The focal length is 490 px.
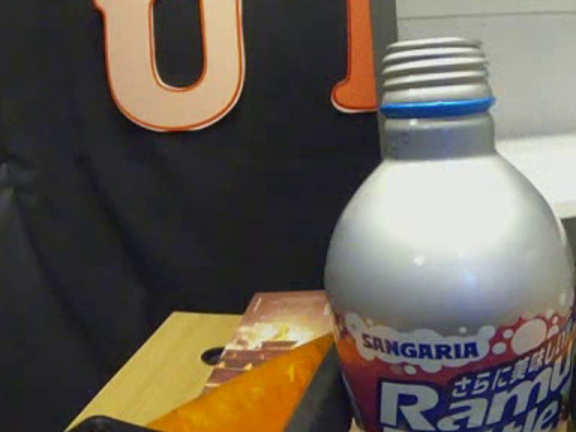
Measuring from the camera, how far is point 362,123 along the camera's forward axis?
0.715 m

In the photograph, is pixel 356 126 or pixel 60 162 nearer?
pixel 356 126

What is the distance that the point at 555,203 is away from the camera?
254 millimetres

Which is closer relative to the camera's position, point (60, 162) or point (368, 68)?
point (368, 68)

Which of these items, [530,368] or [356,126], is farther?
[356,126]

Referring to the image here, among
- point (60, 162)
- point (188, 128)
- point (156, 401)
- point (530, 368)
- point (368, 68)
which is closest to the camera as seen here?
point (530, 368)

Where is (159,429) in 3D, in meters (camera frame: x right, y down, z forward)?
(-0.035, 0.057, 0.101)

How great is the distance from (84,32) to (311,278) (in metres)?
0.643

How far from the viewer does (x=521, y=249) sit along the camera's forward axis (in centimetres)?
8.9

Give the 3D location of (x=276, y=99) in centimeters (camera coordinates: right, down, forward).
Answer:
(-2.2, -19.8, 73.2)

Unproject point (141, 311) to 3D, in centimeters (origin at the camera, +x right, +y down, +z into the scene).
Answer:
(-32.6, 23.7, 99.2)

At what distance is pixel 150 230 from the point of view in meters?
0.873

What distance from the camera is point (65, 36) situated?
0.807 meters

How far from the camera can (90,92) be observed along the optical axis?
2.724 feet

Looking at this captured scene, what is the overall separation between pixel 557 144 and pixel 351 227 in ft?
1.359

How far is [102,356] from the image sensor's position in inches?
36.98

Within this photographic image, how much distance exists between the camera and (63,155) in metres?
0.872

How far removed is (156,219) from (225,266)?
0.153 meters

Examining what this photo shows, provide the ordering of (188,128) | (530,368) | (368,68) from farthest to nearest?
1. (188,128)
2. (368,68)
3. (530,368)

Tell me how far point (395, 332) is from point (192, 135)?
736 millimetres

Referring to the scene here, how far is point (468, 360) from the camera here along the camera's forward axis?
90 mm

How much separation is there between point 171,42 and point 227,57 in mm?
110

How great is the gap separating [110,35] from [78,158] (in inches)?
10.45
